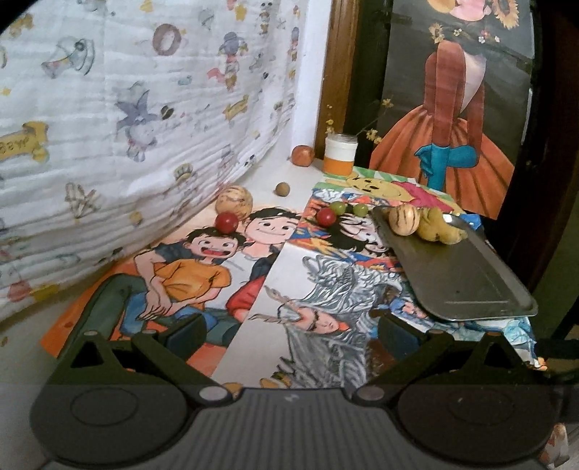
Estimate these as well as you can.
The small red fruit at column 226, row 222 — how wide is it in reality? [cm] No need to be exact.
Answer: 3 cm.
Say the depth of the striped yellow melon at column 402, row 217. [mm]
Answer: 383 mm.
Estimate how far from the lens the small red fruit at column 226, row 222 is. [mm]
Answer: 335 mm.
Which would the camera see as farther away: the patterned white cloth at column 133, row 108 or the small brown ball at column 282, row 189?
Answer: The small brown ball.
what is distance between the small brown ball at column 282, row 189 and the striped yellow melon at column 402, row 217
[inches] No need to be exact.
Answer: 9 in.
